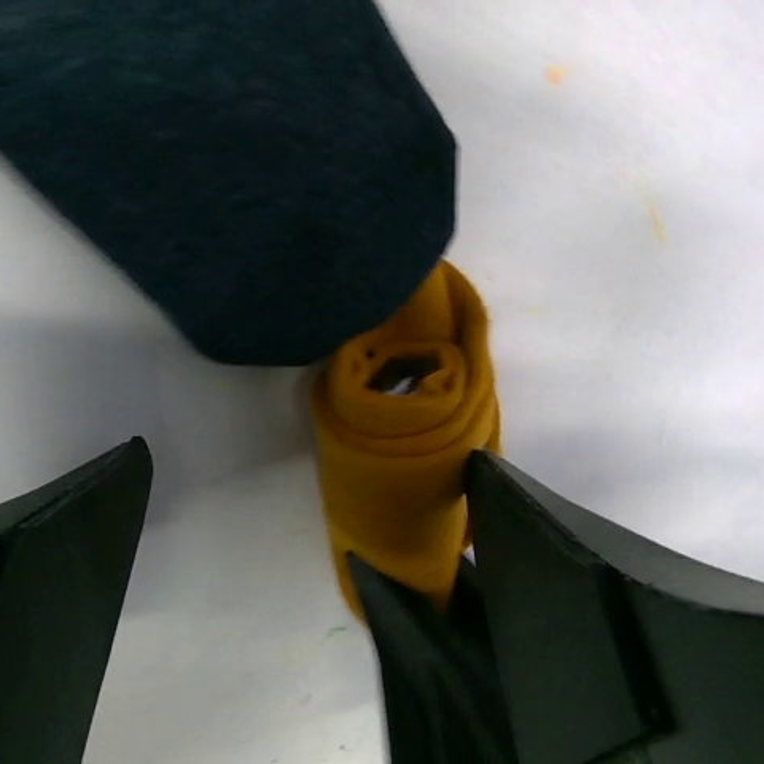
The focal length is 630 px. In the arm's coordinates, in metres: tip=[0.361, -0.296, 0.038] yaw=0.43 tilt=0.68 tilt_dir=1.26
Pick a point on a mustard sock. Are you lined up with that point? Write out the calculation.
Mustard sock: at (403, 398)
Where the gripper would land if lowered vertically: (267, 419)
Error right in the image ≈ 0.020 m
Error up in the image ≈ 0.016 m
Image right, in the arm's axes = (cos(yaw), sin(yaw)) = (cos(0.43), sin(0.43)) = (0.909, 0.417)
Image up, in the arm's axes = (-sin(yaw), cos(yaw)) = (-0.417, 0.909)
Move = error right · image right + error up · image up = 0.020 · (0.909, 0.417) + 0.016 · (-0.417, 0.909) = (0.012, 0.023) m
Target = tip + move = (0.361, -0.296) + (0.012, 0.023) = (0.373, -0.273) m
Distance to move = √(0.012² + 0.023²) = 0.026 m
Lined up (within 0.02 m)? 0.026 ≥ 0.02, so no
